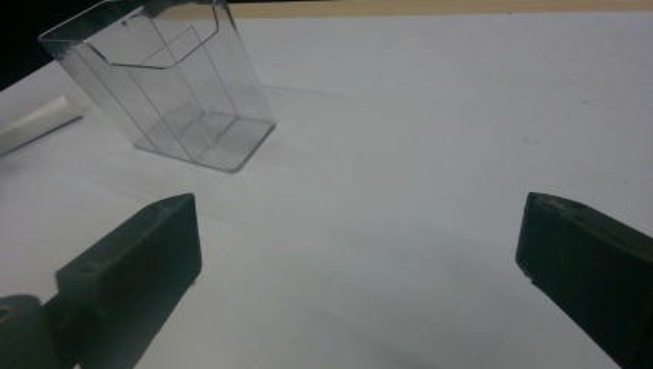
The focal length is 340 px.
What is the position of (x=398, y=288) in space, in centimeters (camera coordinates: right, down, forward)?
(3.6, 5.0, 16.2)

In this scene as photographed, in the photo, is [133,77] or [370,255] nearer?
[370,255]

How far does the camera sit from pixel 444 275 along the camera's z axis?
0.161m

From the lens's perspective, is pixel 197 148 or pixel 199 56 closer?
pixel 199 56

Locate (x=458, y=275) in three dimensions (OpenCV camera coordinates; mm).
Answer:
(64, 44, 160)

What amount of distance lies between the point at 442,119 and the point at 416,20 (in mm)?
155

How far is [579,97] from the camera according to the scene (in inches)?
8.59

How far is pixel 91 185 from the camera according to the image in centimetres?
27.3

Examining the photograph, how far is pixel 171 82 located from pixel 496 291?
0.199m

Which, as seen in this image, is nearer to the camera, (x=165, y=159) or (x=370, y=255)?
(x=370, y=255)

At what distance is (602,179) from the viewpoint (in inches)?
6.96

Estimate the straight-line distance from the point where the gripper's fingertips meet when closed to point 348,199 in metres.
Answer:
0.092

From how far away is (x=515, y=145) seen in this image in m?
0.204

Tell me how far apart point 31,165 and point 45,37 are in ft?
0.496

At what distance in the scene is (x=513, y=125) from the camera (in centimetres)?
21.5

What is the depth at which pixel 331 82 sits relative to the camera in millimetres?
294

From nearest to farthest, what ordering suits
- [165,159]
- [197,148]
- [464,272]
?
[464,272] < [197,148] < [165,159]

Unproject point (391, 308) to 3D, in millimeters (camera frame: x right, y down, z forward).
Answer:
(31, 58, 157)

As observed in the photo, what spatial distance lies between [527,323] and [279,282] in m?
0.116

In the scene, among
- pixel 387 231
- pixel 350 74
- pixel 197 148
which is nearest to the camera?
pixel 387 231

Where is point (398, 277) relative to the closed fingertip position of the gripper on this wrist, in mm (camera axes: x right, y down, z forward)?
(27, 38, 53)

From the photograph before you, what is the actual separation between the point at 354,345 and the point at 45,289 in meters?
0.199

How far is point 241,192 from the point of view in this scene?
0.748 ft

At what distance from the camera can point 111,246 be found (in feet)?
0.211

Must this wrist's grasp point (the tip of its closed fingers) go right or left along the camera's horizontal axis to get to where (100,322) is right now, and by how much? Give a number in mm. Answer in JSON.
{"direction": "left", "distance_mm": 48}

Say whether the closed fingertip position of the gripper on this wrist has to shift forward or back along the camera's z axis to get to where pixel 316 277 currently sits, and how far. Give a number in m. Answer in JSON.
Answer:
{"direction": "forward", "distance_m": 0.063}

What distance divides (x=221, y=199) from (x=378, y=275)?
12.0 cm
